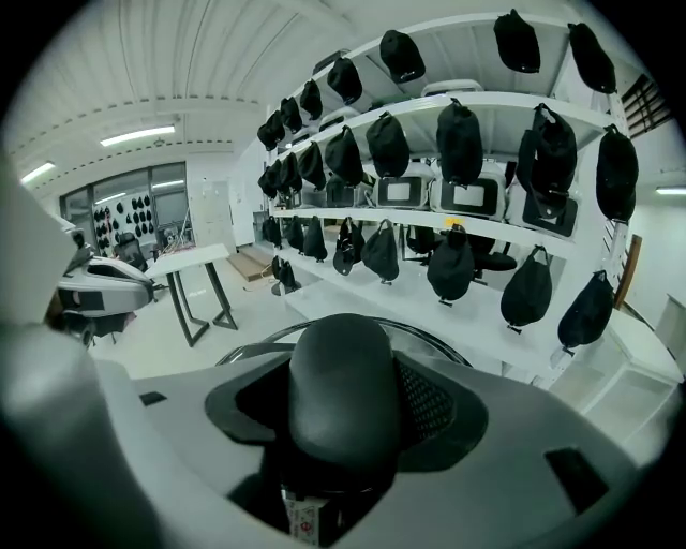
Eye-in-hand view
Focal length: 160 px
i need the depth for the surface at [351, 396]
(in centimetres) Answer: 7.1 cm.
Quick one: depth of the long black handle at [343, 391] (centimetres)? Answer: 7.3 cm.
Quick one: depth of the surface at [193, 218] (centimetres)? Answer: 269.7 cm.
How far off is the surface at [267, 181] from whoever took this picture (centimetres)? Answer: 107.8 cm.
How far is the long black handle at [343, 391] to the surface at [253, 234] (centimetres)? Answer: 453.6 cm.
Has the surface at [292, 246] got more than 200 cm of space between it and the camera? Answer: Nope.
